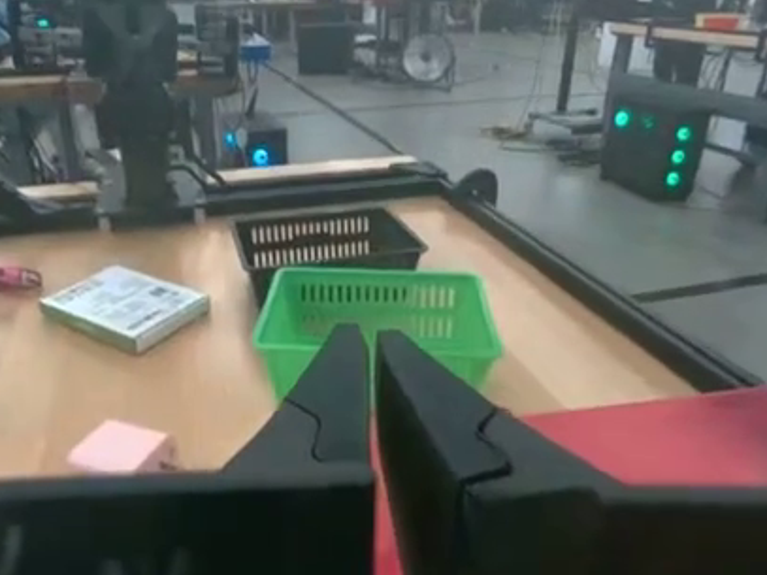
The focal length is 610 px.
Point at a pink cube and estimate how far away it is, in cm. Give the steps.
Position in the image: (125, 447)
Edges: (78, 446), (174, 446)
Size in pixels = 174 − 78 = 96 px
Physical size ≈ 5.3 cm
Distance from the camera = focal length × physical size / size in pixels = 610 × 5.3 / 96 = 33.7 cm
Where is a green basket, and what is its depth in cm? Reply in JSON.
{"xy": [426, 304], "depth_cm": 46.6}
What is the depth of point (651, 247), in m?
2.74
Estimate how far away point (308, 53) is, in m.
5.24
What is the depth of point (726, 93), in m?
3.11
